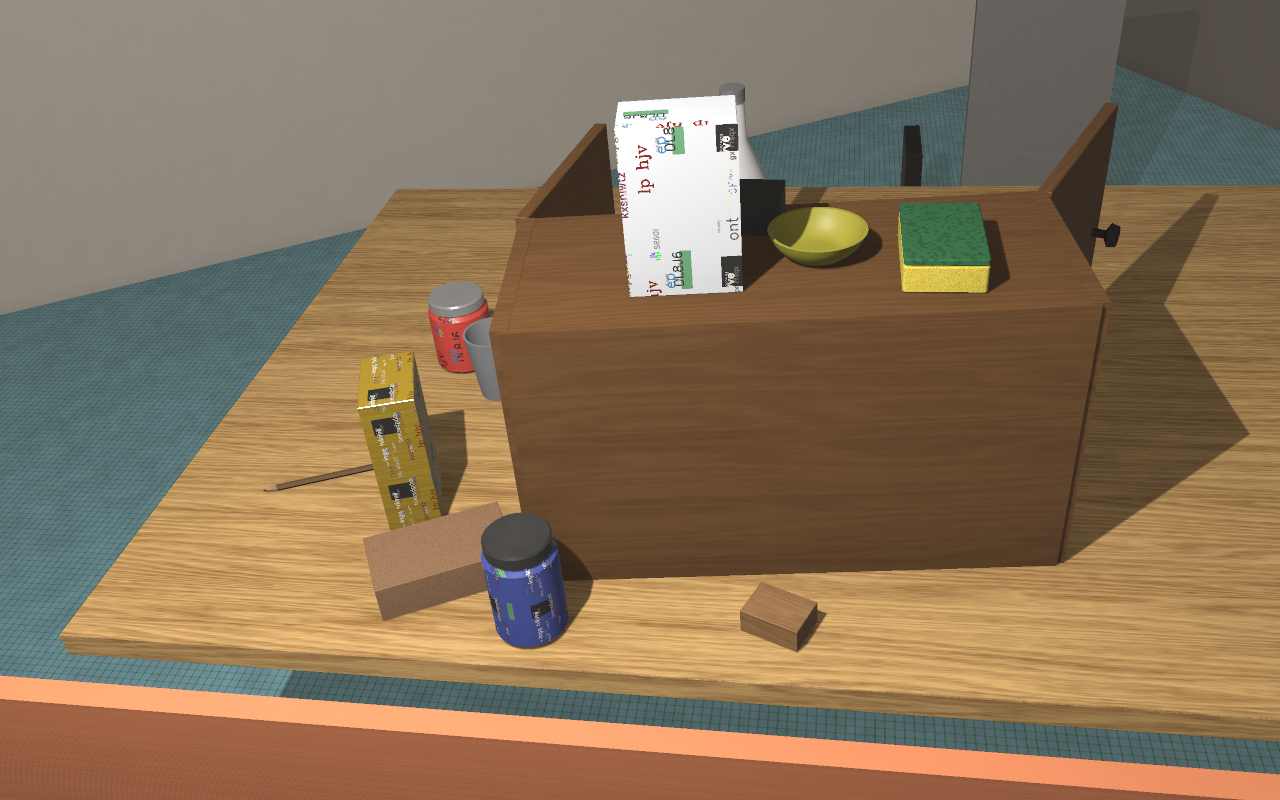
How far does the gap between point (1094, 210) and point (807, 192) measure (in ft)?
1.854

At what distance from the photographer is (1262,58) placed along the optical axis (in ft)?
12.783

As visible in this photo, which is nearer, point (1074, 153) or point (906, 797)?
point (906, 797)

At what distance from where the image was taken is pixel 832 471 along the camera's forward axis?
3.394 ft

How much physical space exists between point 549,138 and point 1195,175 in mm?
2115

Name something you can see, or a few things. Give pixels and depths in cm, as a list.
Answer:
- box (400, 439): 113.6 cm
- jar (453, 321): 139.6 cm

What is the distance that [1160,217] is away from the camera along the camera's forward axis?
5.376ft

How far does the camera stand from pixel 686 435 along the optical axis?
3.337 ft

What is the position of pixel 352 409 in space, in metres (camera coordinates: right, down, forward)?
(-0.350, 0.012, 1.399)

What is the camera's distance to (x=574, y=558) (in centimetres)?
110.8

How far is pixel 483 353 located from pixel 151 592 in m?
0.437

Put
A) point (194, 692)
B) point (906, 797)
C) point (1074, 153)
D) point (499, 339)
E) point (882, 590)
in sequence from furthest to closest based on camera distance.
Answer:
point (1074, 153)
point (882, 590)
point (499, 339)
point (194, 692)
point (906, 797)

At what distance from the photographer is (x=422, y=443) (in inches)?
44.98

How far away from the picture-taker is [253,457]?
4.374ft

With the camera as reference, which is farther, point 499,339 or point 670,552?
point 670,552

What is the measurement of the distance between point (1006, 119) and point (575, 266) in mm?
2143

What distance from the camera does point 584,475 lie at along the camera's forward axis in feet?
3.438

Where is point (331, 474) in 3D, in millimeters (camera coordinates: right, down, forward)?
(-345, 83, 1284)
